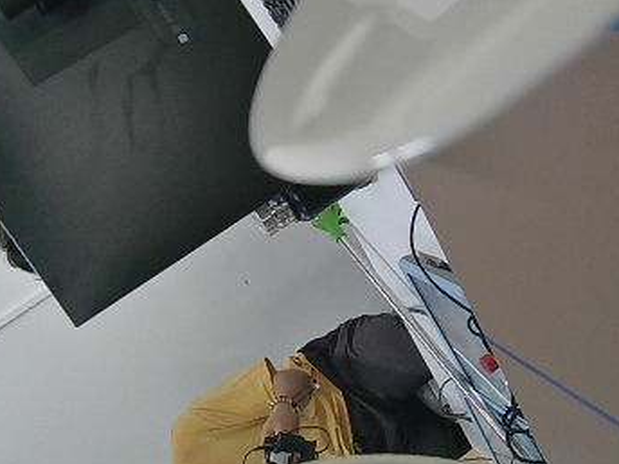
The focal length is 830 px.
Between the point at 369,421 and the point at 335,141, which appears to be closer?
the point at 335,141

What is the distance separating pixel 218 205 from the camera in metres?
0.829

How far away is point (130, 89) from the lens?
2.696 feet

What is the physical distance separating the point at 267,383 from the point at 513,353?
4.544 feet

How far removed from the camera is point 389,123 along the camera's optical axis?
0.238ft

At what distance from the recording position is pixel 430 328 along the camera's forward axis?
1.444 m

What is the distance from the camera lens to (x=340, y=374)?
6.918 feet

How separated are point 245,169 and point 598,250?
1.244 ft

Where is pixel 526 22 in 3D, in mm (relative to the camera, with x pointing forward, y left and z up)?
(58, -15, 14)

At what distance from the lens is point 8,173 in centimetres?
79.2

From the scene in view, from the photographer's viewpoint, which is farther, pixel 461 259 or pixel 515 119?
pixel 461 259

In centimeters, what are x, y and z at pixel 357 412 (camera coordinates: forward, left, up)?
(210.7, -12.3, -46.5)

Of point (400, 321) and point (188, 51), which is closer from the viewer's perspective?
point (188, 51)

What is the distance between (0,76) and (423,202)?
1.381 ft

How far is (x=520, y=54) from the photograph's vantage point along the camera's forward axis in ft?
0.191

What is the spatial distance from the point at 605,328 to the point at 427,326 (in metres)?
0.829

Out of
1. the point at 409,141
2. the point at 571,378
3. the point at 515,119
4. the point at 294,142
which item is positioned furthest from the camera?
the point at 571,378

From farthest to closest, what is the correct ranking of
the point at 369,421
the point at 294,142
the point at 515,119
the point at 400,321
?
the point at 369,421 → the point at 400,321 → the point at 515,119 → the point at 294,142

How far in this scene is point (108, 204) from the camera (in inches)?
31.70

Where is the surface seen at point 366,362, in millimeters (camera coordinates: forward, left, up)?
(2003, -138, -317)

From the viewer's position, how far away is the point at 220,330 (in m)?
2.894

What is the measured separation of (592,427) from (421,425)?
134.9 cm

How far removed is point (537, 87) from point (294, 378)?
169.7 centimetres
